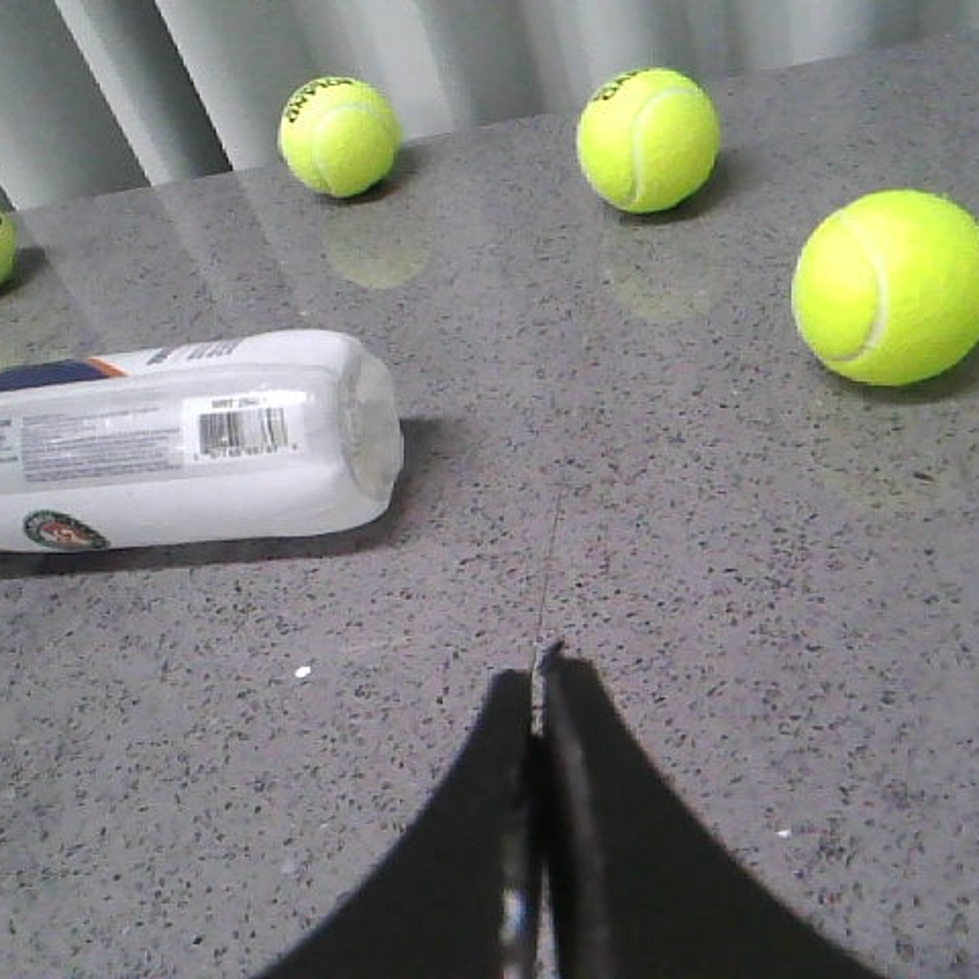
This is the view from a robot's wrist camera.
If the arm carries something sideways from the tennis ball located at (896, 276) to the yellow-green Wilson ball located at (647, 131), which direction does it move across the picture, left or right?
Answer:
Left
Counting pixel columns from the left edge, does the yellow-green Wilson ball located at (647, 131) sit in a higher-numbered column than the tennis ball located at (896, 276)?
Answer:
No
